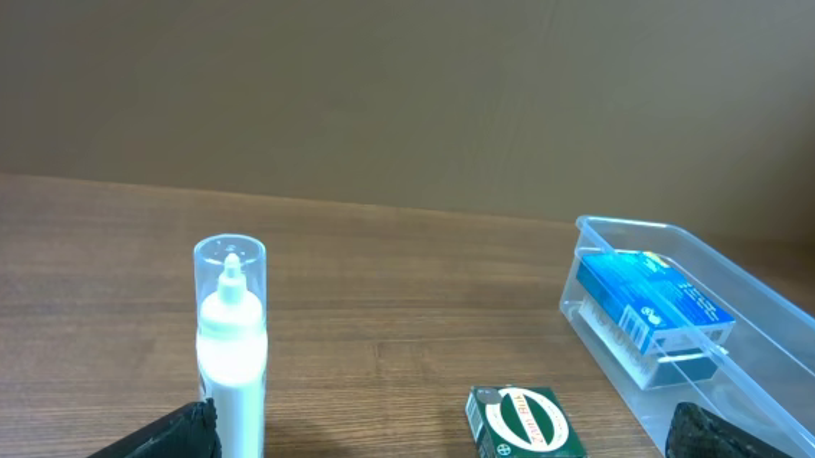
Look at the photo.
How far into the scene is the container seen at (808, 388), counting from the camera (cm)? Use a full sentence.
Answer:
In this image, the depth of the container seen at (808, 388) is roughly 35.8 centimeters.
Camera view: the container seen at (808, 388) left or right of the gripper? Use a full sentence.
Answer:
Aligning the TCP with the container seen at (808, 388) requires a shift to the right.
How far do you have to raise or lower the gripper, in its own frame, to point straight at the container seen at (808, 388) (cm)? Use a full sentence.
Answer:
In the gripper's frame, the vertical correction needed to align with the container seen at (808, 388) is 17.4 centimeters down.
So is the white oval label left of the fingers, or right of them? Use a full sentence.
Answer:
To line up with the white oval label, the gripper must shift right.
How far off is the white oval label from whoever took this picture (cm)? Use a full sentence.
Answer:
The white oval label sits 28.9 centimeters from the camera.
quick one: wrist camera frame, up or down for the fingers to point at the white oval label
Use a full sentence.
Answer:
In the gripper's camera frame, the direction toward the white oval label is down.
